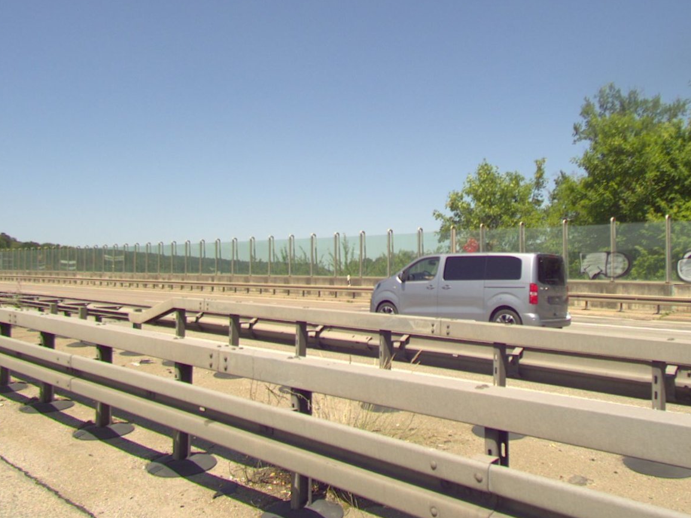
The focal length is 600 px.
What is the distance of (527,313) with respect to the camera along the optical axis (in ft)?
39.3

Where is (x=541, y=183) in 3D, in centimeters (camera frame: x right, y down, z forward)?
(1100, -410, 3294)

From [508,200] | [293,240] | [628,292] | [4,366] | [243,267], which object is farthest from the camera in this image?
[243,267]

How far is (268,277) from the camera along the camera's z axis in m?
38.3

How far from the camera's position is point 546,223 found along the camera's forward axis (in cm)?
2973

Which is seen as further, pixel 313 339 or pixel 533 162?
pixel 533 162

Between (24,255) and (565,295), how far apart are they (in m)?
70.5

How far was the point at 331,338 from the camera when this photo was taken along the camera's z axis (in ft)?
23.0

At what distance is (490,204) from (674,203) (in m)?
9.19

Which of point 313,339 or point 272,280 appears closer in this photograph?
point 313,339

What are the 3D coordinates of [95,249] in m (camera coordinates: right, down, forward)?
(-23.02, -0.82, 56.53)

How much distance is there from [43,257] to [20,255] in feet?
26.5

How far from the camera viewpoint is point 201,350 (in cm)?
1043

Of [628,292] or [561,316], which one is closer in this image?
[628,292]

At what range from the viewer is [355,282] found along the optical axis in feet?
108

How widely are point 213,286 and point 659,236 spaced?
27.3m

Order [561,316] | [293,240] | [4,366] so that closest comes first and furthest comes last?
[4,366] < [561,316] < [293,240]

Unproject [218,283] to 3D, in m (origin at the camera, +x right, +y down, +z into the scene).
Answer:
(-8.80, 1.62, 42.06)

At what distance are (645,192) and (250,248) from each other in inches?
962

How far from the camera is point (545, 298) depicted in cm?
1169

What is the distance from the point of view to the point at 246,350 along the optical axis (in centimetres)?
1034

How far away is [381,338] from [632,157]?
25325mm

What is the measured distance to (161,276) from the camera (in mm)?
47835
